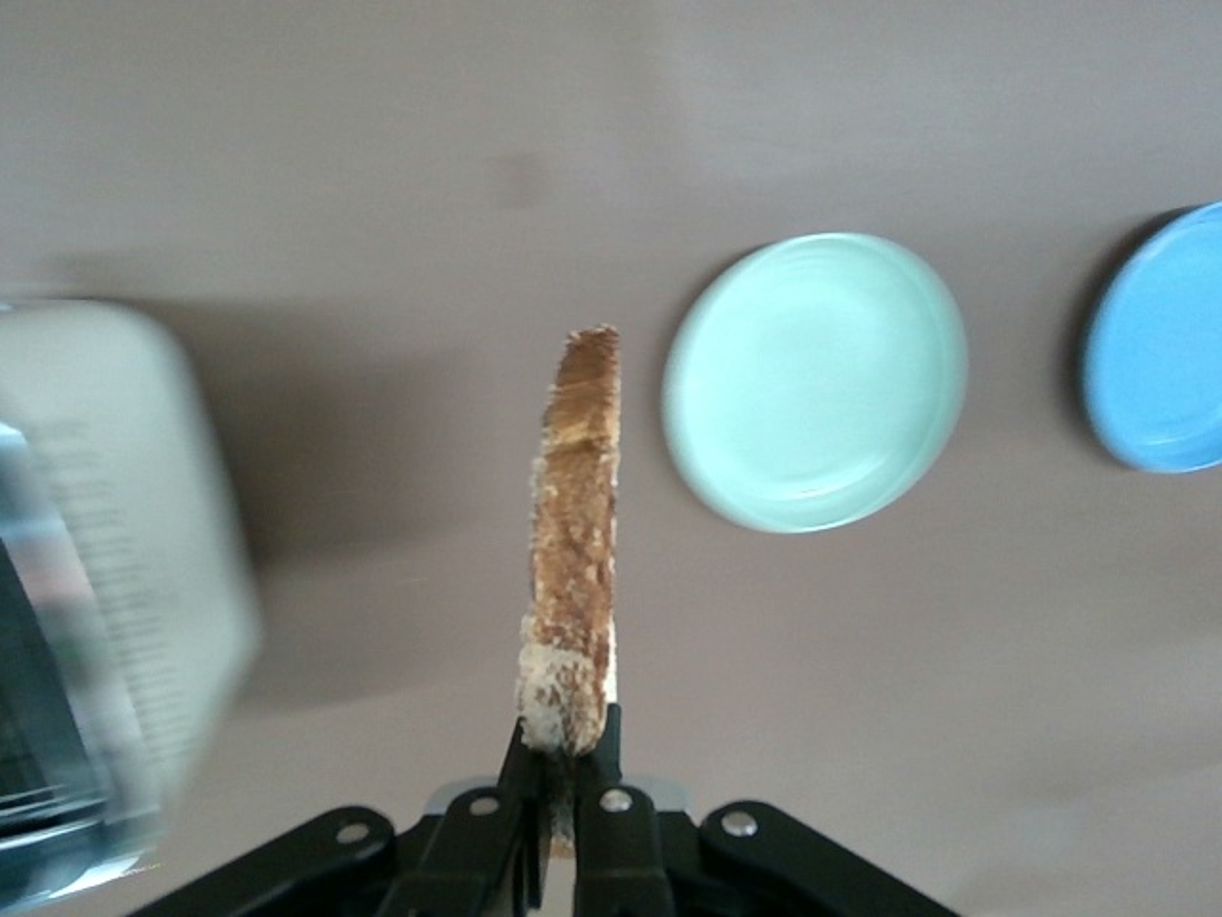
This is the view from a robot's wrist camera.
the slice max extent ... 8.4 cm
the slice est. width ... 1.4 cm
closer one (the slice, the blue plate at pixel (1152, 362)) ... the slice
